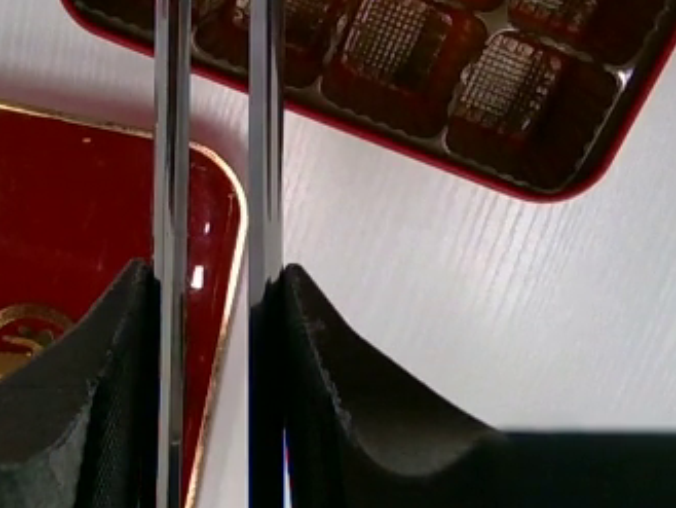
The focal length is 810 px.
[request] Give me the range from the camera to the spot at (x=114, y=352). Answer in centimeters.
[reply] 9.6 cm or so.
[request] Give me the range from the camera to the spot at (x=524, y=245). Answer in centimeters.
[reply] 32.5 cm or so.
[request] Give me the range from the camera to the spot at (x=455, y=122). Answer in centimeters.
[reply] 28.7 cm or so.
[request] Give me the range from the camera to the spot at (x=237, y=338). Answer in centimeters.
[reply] 34.2 cm or so.
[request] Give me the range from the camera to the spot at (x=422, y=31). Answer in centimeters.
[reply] 28.7 cm or so.
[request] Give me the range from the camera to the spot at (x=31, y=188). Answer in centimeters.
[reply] 31.5 cm or so.
